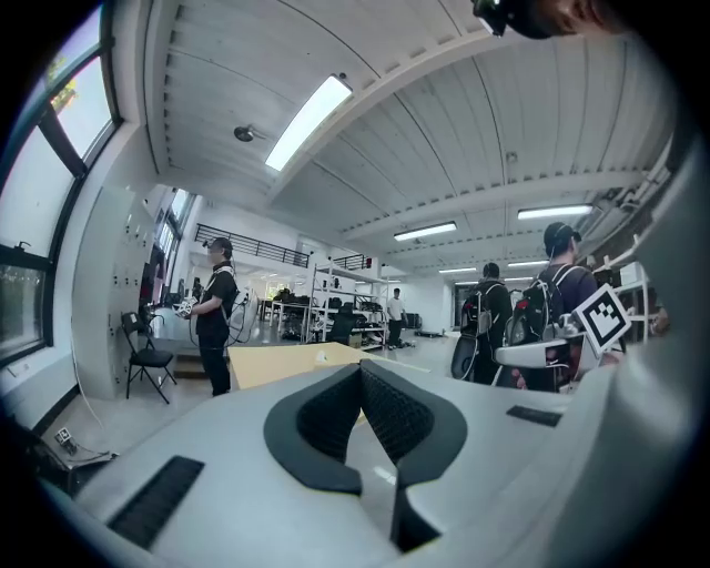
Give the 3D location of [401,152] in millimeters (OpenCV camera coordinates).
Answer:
(506, -1493, 1616)

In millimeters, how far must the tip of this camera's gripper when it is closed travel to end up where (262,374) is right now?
893

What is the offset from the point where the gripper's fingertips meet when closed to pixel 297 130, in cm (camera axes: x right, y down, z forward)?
(-50.4, -133.1, 97.1)

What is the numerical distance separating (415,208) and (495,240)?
7.984 feet

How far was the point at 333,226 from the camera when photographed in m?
3.68

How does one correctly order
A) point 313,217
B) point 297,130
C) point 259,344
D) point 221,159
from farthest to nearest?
point 313,217 > point 259,344 > point 221,159 > point 297,130

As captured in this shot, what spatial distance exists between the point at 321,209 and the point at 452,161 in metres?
2.29

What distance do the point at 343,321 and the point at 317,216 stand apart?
214.7 centimetres

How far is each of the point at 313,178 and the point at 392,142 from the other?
1208 mm

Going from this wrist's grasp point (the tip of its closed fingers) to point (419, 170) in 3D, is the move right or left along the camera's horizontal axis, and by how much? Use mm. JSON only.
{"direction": "right", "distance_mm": 796}

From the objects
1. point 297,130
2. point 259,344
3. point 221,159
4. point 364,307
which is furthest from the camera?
point 364,307

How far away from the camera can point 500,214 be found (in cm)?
237.3

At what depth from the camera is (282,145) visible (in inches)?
48.47

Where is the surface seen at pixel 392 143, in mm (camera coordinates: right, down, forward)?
(383, -1513, 1506)

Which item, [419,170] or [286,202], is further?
[286,202]

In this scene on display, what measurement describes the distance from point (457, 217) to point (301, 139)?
2.87 metres

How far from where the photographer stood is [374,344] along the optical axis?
405.1 centimetres

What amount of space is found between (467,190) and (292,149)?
7.665ft

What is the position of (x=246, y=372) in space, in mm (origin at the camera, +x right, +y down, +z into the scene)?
(-564, 462, 710)

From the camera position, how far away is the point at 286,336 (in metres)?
3.27

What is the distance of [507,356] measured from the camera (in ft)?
0.57

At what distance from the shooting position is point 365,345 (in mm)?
3828

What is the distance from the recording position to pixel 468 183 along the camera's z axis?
6.165ft

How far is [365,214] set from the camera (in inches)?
121.38

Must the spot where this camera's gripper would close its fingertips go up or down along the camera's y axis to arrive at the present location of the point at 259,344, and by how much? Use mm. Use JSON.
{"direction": "down", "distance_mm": 1053}

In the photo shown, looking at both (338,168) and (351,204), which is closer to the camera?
(338,168)
